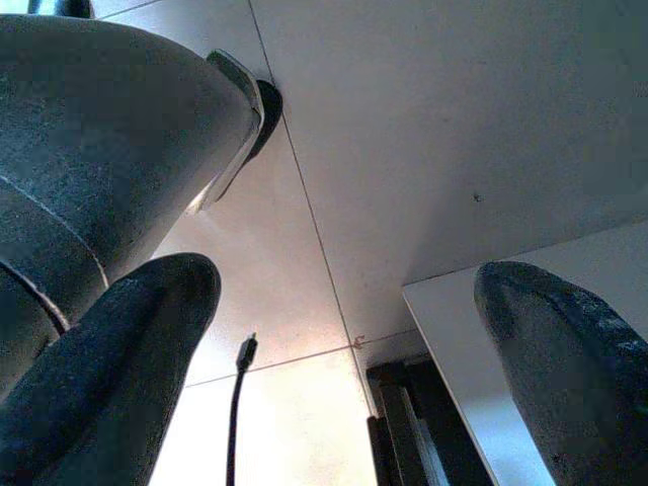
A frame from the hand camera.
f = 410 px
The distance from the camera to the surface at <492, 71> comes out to 56 cm.
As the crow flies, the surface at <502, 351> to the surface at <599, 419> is 3 cm.
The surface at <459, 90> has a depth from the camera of 57 cm.
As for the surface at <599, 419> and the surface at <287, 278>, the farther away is the surface at <287, 278>.
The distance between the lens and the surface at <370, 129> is 58 cm.
